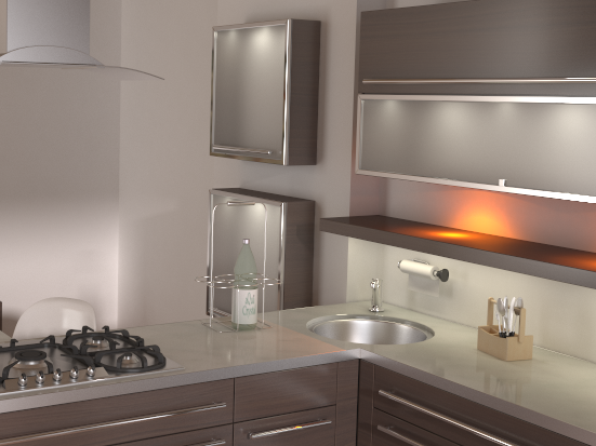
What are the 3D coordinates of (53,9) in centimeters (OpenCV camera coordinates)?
(-68, -60, 261)

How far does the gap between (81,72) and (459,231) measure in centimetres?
301

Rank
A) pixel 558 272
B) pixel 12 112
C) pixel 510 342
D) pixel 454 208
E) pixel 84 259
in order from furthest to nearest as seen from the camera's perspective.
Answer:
pixel 84 259 > pixel 12 112 > pixel 454 208 > pixel 510 342 > pixel 558 272

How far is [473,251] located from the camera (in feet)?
10.4

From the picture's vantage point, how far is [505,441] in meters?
2.71

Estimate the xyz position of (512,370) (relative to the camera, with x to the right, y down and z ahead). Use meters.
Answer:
(0.65, 0.45, 3.05)

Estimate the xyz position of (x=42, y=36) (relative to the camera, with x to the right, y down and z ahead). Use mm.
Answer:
(-711, -523, 2607)

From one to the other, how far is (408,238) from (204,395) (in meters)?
0.96

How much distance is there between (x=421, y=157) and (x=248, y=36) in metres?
1.18

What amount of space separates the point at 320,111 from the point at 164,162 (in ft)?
5.49

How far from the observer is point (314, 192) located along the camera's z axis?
4.07m

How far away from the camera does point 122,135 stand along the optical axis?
19.2 feet

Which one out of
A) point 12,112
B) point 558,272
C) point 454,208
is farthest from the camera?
point 12,112

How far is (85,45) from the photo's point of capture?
8.82 feet

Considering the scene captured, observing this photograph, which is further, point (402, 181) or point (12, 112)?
point (12, 112)

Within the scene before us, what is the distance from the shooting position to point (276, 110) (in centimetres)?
398

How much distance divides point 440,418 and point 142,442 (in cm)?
88

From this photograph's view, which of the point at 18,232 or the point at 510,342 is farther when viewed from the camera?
the point at 18,232

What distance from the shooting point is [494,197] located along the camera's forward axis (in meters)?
3.47

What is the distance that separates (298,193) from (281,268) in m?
0.36

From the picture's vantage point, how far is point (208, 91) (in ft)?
16.4

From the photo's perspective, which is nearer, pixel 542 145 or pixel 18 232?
pixel 542 145

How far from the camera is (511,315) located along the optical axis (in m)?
3.19
